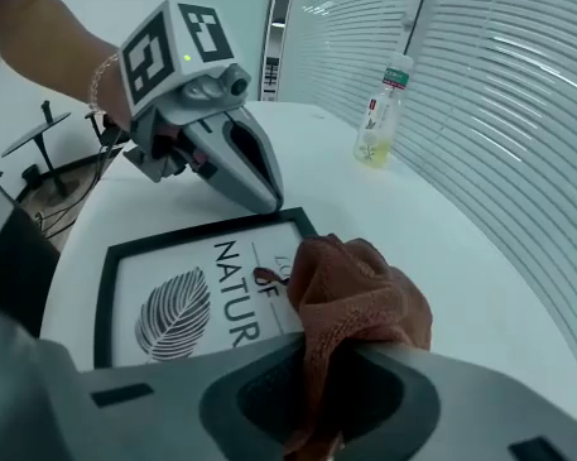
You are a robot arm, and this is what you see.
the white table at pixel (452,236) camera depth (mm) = 223
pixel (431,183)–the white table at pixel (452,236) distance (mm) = 181
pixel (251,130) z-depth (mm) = 192
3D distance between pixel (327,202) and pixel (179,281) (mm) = 190
